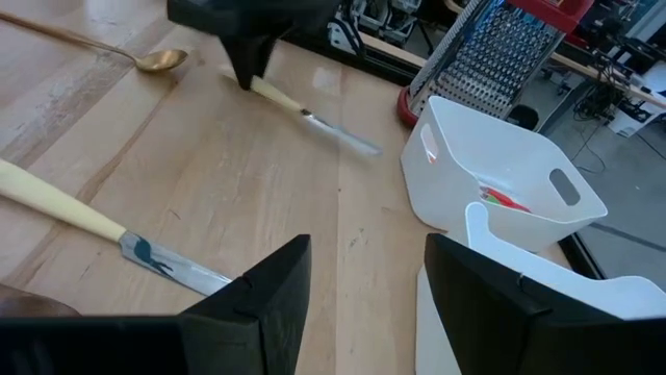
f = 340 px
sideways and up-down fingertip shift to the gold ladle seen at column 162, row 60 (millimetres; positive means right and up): (-197, +59)
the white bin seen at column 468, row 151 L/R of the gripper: right
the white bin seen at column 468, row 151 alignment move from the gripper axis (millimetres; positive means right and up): (+173, -57)
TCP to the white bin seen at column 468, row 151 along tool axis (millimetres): 355
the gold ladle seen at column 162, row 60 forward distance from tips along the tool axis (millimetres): 293
